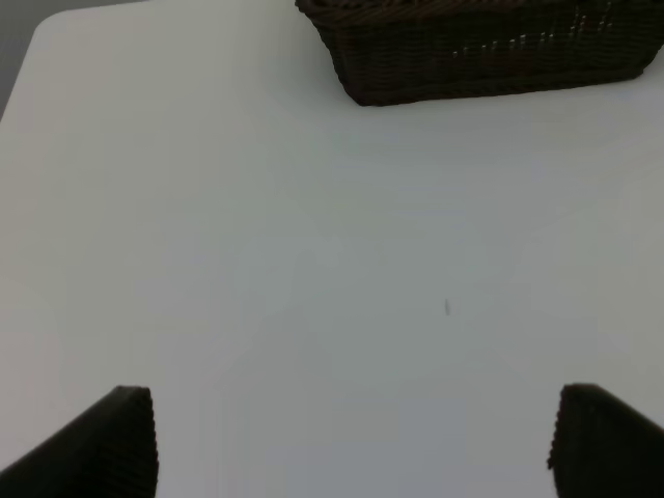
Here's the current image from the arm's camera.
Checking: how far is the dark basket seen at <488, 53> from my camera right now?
45.8 centimeters from the camera.

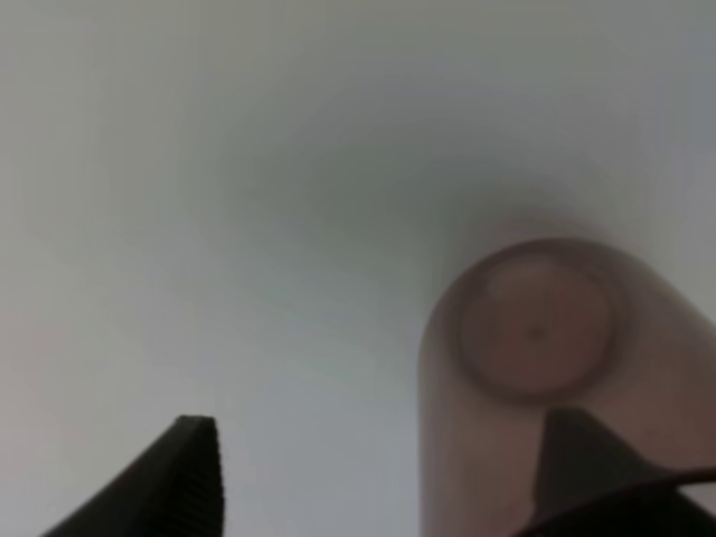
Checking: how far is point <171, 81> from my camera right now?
16.7 centimeters from the camera.

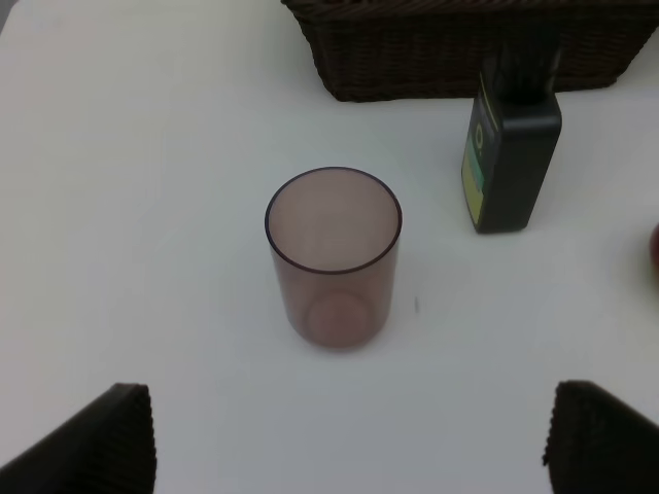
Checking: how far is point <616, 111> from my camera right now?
52.1 centimeters from the camera.

